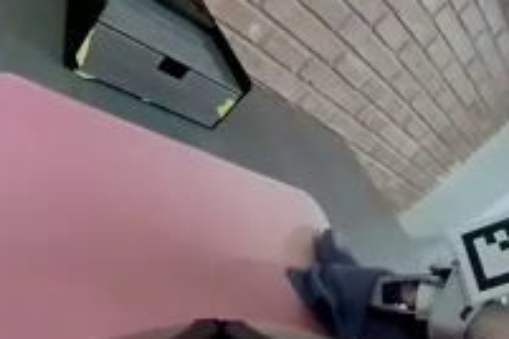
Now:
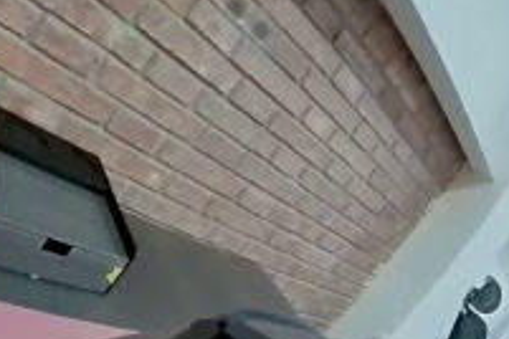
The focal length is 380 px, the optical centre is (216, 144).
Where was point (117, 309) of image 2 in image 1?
[227, 147]
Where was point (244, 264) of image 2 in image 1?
[331, 135]
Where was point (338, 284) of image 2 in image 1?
[413, 175]
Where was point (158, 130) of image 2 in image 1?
out of view
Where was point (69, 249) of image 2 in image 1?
[185, 71]
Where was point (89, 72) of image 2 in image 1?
out of view
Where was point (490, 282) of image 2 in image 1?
out of view
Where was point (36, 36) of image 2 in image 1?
out of view
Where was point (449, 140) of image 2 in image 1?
out of view
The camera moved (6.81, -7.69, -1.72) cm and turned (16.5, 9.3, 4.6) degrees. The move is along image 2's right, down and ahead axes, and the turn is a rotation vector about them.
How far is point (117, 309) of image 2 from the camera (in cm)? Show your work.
In image 1: (227, 147)
Lens distortion: too large to triangulate
Depth ≈ 46.1 cm
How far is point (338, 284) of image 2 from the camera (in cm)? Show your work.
In image 1: (413, 175)
Lens distortion: too large to triangulate
Depth ≈ 125.8 cm
